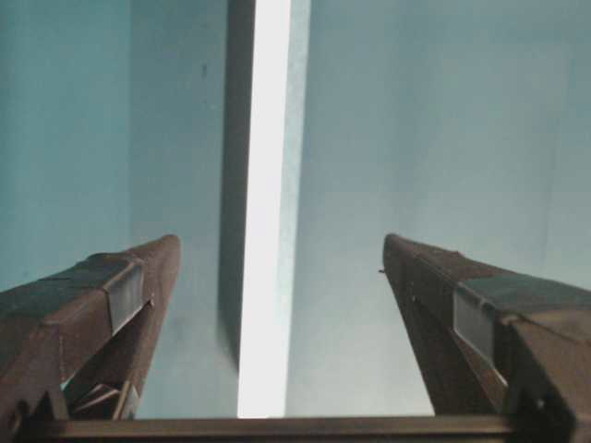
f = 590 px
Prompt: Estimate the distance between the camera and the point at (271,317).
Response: 33.0 centimetres

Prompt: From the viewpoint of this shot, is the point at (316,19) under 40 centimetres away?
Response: yes

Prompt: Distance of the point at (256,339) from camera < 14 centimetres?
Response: no

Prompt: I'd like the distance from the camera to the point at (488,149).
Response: 31.2 centimetres

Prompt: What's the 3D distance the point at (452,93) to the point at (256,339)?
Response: 17.2 centimetres

